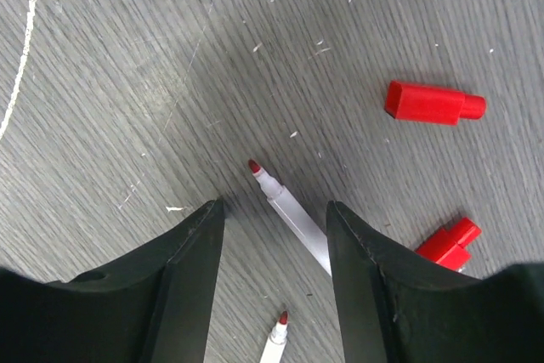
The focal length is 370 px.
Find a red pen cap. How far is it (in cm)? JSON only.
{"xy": [416, 103], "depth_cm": 12.6}
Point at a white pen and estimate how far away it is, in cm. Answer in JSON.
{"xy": [298, 220], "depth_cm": 15.5}
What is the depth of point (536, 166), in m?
0.152
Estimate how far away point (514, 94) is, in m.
0.140
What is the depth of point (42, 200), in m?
0.145
